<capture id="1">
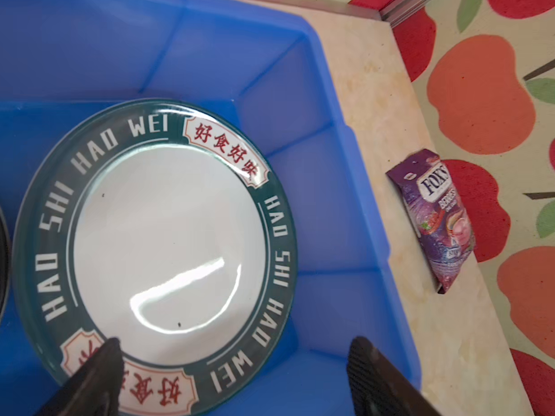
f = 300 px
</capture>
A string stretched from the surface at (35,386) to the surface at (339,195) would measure 0.21 metres.
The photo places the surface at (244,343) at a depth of 0.21 metres.
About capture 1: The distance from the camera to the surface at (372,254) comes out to 0.21 metres.
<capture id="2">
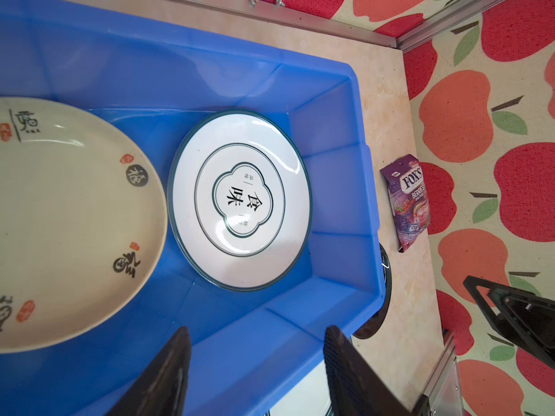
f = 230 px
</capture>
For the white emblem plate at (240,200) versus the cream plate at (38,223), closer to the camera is the cream plate.
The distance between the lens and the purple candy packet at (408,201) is 0.48 metres.
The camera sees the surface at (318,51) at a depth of 0.36 metres.
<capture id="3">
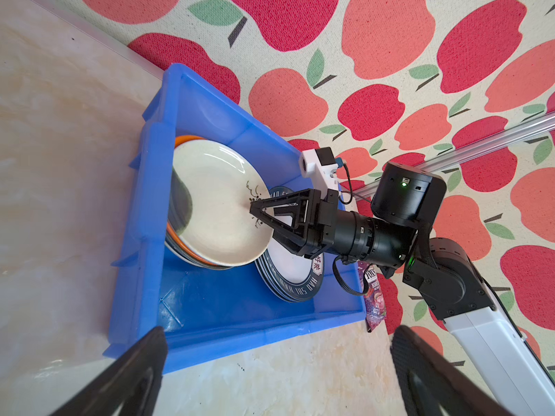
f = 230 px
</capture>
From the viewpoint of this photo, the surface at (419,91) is 0.49 metres away.
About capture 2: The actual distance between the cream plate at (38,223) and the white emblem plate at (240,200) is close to 0.16 metres.
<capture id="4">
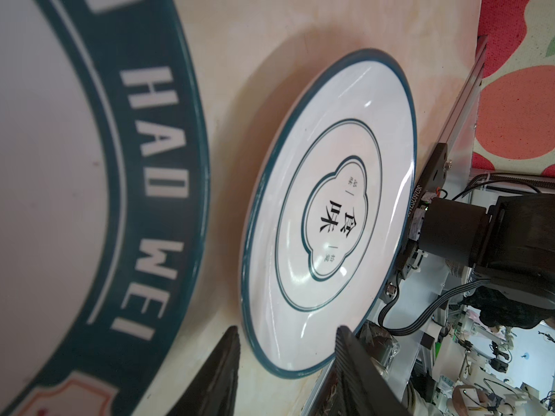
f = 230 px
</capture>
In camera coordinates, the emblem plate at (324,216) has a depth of 0.14 metres.
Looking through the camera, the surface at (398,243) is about 0.21 metres away.
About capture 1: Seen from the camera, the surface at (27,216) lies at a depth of 0.14 metres.
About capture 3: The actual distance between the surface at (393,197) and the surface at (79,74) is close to 0.37 metres.
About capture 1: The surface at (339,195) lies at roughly 0.22 metres from the camera.
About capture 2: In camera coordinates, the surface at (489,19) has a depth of 0.49 metres.
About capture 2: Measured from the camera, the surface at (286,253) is 0.28 metres away.
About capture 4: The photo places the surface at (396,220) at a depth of 0.20 metres.
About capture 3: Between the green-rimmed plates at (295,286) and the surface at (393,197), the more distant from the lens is the green-rimmed plates at (295,286).
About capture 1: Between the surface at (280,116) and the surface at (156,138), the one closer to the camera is the surface at (156,138).
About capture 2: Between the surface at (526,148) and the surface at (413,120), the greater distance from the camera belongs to the surface at (413,120).
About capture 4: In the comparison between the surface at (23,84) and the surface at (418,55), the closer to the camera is the surface at (23,84).
